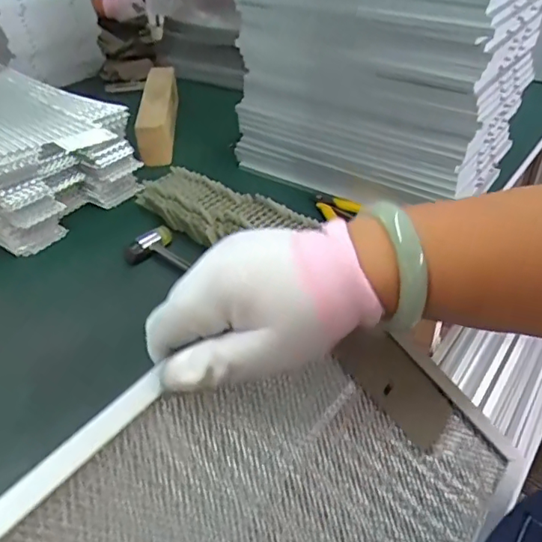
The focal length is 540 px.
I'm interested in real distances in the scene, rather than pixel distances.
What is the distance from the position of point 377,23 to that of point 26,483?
0.602 m

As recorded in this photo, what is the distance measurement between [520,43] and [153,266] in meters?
0.507

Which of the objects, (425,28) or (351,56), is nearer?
(425,28)

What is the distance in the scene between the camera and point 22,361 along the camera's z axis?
1.826ft

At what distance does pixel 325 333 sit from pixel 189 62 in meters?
1.135

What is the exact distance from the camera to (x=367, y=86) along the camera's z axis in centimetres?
67.6

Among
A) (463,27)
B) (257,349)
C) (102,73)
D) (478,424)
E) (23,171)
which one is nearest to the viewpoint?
(257,349)

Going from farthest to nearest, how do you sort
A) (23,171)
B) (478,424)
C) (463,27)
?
(23,171)
(463,27)
(478,424)

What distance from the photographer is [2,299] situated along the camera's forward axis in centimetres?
59.6

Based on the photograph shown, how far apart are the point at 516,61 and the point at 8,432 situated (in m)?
0.692

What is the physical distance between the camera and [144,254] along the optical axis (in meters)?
0.642

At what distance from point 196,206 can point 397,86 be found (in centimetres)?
28.1

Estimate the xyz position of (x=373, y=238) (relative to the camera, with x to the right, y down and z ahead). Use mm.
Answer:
(54, -17, 285)

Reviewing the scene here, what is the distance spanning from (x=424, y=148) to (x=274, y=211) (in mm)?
197

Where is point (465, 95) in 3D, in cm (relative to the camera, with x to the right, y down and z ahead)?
(21.3, -19.2, 59.5)

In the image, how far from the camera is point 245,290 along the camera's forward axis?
265 mm

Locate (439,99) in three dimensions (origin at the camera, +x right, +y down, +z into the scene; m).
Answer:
(0.192, -0.195, 0.620)

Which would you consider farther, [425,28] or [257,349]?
[425,28]

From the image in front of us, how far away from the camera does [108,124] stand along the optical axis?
0.702 meters

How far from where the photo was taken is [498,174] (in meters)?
0.798

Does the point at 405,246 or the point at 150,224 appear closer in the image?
the point at 405,246

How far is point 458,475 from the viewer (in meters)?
0.335

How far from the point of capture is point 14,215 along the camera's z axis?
2.069ft
